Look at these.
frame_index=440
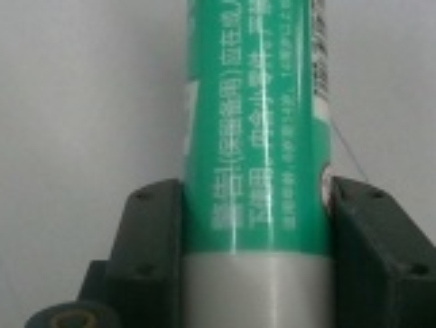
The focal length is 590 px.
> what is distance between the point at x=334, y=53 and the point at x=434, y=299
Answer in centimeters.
10.1
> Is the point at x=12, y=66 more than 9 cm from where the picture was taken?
yes
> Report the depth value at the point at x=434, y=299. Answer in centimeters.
7.0
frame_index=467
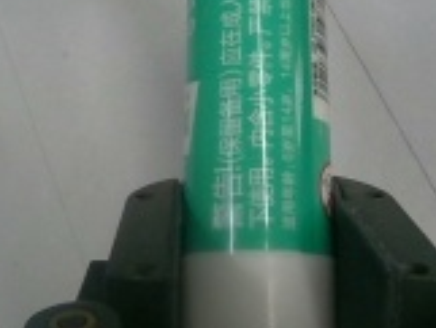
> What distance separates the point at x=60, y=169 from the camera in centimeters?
16.3
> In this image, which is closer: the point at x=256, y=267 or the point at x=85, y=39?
point at x=256, y=267
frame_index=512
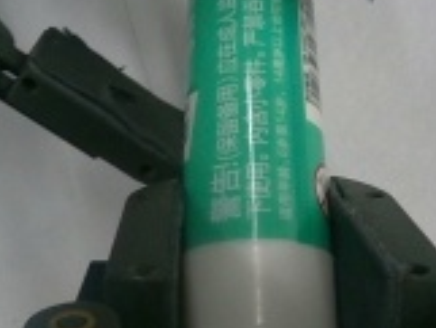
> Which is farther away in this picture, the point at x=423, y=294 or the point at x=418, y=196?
point at x=418, y=196
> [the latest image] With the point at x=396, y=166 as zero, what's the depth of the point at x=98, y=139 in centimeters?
-4.1
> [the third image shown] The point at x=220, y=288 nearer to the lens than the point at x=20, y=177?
yes
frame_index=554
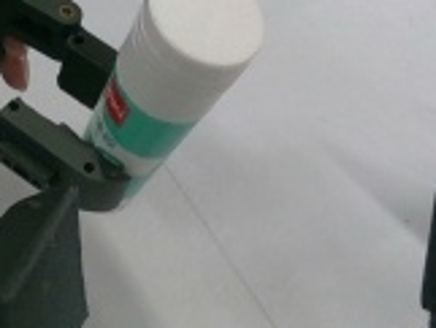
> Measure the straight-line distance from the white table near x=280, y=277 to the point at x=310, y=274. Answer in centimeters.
1.2
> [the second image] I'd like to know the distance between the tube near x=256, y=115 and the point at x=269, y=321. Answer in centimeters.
2.8
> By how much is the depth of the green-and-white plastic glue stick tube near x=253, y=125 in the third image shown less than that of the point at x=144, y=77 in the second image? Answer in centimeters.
8.9
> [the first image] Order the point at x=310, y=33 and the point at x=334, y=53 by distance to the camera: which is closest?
point at x=310, y=33
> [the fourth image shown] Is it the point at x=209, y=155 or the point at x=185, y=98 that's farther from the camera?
point at x=209, y=155
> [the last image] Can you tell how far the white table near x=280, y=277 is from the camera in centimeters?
23.7
